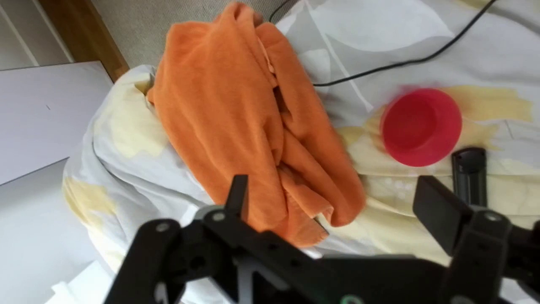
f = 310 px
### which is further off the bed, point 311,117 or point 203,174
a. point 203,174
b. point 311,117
a. point 203,174

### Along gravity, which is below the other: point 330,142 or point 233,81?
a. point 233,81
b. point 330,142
b. point 330,142

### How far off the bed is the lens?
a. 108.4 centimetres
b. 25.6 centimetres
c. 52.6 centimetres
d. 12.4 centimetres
c. 52.6 centimetres

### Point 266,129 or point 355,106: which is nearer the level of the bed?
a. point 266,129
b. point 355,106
b. point 355,106

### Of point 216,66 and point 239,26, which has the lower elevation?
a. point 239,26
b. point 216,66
a. point 239,26

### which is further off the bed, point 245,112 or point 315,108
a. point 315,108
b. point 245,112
b. point 245,112

